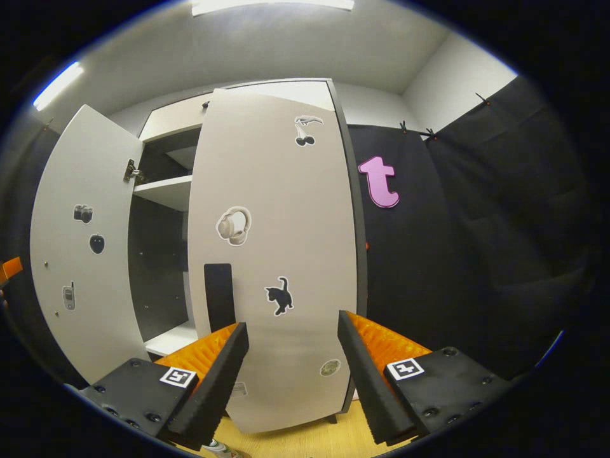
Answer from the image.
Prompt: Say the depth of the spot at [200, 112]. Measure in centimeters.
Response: 37.4

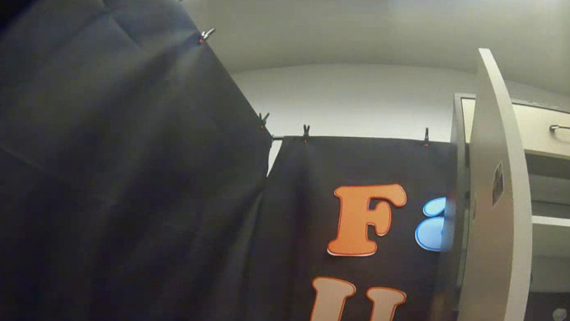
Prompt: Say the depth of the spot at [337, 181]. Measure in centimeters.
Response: 104.0

